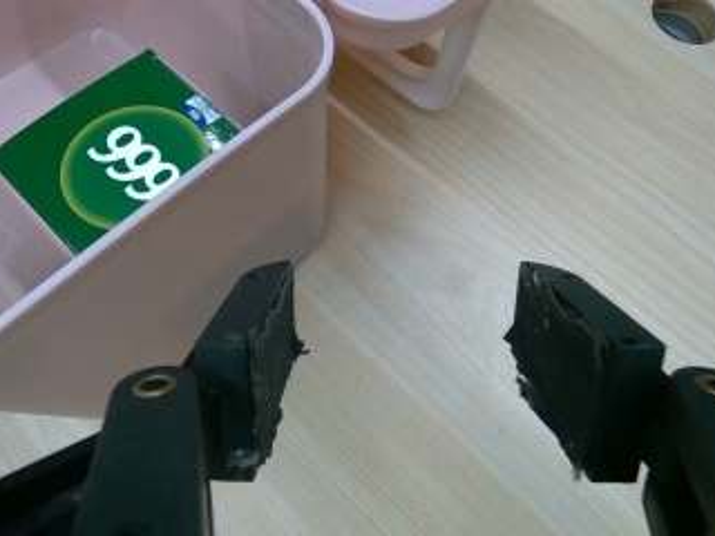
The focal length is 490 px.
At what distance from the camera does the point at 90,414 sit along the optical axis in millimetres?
186

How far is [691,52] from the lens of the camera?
0.317m

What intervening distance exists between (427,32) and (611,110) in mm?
186

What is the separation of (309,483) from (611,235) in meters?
0.204

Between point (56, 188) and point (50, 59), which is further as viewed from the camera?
point (50, 59)

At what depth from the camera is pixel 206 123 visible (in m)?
0.187

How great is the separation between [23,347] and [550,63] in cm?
31.8

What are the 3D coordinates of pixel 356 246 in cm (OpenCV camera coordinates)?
(0.0, -1.1, 25.7)

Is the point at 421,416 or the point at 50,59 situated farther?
the point at 50,59

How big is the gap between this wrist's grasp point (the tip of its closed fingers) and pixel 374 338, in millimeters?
130

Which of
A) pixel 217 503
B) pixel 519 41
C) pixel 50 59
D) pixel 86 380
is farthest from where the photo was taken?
pixel 519 41

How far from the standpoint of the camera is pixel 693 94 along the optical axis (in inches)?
12.00

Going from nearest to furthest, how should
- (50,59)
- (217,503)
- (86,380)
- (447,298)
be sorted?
(86,380)
(217,503)
(447,298)
(50,59)

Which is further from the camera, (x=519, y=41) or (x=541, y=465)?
(x=519, y=41)

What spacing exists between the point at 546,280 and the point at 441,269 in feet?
0.538

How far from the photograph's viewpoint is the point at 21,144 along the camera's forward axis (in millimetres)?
181

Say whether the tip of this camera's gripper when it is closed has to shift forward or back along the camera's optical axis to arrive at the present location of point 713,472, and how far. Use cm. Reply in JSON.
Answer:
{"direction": "back", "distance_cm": 6.0}

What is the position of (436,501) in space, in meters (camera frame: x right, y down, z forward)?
(0.036, 0.104, 0.215)

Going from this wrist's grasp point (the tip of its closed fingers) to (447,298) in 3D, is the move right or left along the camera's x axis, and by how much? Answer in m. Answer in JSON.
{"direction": "right", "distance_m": 0.036}

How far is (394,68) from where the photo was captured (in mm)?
265

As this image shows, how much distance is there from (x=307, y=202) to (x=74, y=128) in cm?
9.2

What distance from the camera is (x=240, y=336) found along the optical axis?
7.3 cm

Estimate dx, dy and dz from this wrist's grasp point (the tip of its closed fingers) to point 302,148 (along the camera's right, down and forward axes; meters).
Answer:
(-0.028, -0.047, 0.046)

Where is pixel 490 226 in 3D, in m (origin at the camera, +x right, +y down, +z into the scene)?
(0.073, -0.023, 0.265)

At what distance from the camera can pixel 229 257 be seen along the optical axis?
0.176 m

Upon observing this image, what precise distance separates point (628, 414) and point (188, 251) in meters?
0.124

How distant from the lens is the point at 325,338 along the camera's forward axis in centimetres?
23.9
